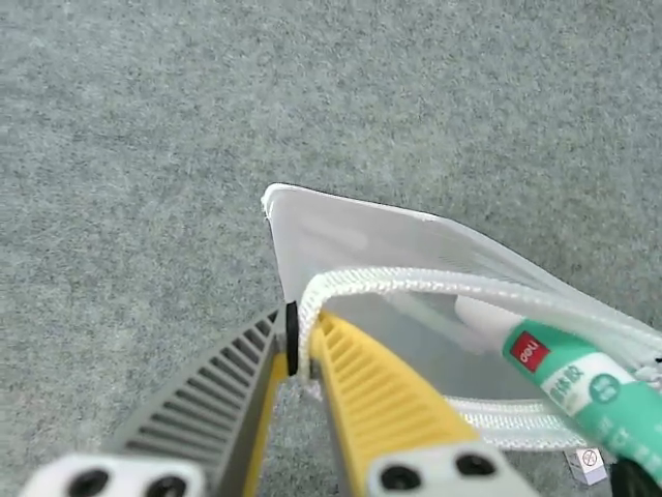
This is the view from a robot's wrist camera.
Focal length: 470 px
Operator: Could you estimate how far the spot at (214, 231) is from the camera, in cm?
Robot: About 30.6 centimeters
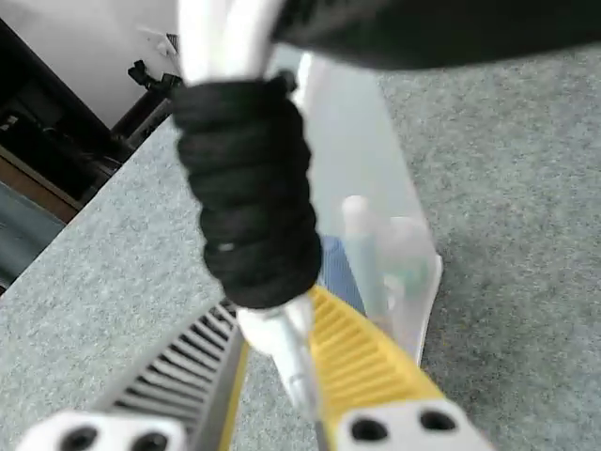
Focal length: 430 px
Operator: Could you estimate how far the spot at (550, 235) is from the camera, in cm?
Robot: About 28.7 centimeters
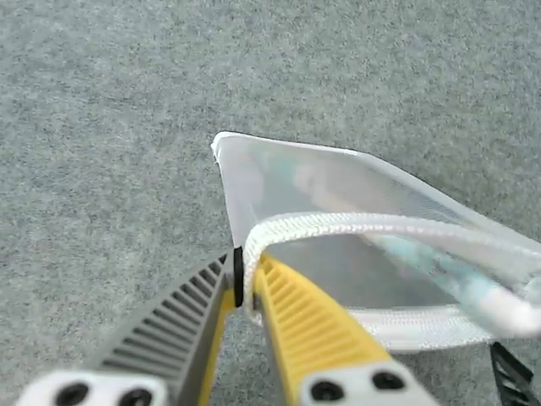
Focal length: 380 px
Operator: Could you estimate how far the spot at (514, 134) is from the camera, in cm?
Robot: About 35.0 centimeters
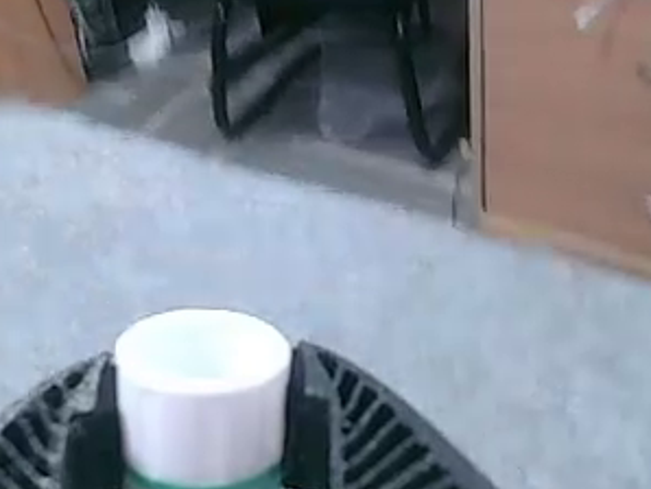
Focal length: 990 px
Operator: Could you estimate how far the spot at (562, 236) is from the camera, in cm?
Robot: About 143.9 centimeters
